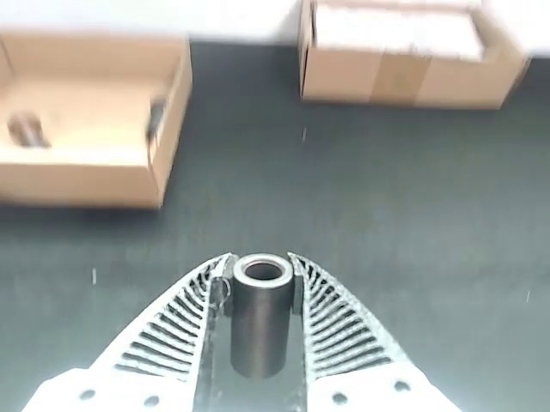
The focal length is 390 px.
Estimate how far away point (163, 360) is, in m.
0.084
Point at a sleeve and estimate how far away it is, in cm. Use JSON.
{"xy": [260, 330], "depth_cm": 12.0}
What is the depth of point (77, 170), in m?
0.231
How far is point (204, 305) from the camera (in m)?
0.103
